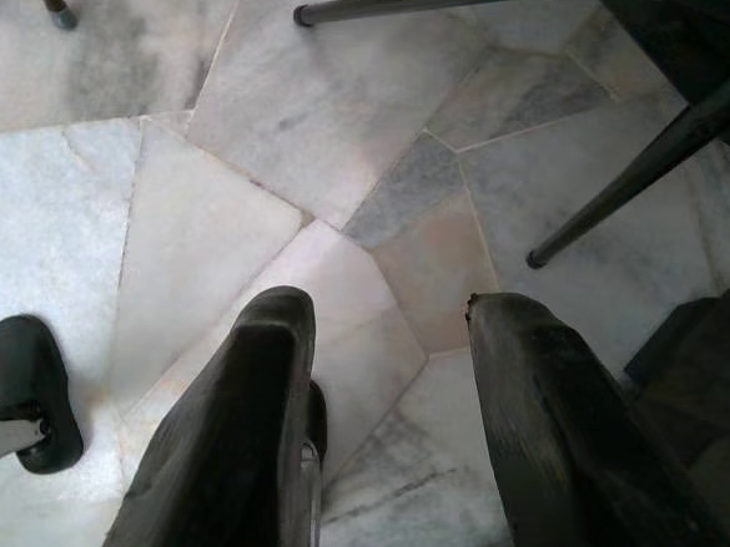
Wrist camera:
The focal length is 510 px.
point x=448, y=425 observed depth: 64.9 centimeters.
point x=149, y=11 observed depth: 62.9 centimeters.
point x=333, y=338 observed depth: 64.4 centimeters.
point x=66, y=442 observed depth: 59.2 centimeters.
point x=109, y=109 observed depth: 62.5 centimeters.
